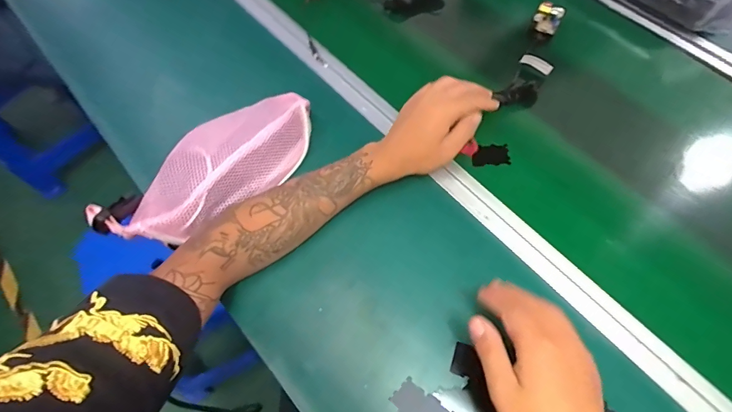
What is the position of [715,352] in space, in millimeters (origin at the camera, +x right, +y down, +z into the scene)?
(693, 290, 805)

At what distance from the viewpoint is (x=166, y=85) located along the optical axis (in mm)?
1290

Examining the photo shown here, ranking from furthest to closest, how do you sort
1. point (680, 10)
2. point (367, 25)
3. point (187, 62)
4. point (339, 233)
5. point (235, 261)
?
point (187, 62), point (367, 25), point (680, 10), point (339, 233), point (235, 261)

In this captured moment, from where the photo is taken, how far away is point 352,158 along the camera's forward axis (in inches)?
19.76

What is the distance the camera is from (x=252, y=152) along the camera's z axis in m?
0.512

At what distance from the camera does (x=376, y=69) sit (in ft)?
3.054

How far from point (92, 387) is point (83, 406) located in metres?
0.012

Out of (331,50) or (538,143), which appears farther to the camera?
(331,50)

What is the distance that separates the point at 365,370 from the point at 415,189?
0.220m

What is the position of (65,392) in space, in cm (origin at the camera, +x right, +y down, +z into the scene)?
(-17.1, 10.6, 23.8)

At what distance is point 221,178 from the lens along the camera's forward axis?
484 millimetres

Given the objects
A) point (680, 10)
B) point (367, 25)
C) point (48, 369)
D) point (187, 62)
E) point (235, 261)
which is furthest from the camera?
point (187, 62)

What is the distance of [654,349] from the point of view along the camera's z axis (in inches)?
17.59

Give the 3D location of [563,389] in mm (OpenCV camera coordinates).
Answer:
(150, 139, 310)

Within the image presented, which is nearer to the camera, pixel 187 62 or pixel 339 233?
pixel 339 233

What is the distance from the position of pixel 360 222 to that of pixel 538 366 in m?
0.259

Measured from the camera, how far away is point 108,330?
293 millimetres

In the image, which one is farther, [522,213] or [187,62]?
[187,62]

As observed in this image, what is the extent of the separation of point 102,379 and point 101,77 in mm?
1135

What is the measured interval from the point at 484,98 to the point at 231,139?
33.6 cm

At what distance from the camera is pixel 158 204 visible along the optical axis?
0.524 meters

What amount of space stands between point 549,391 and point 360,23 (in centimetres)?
76.6

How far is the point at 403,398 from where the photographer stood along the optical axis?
431mm
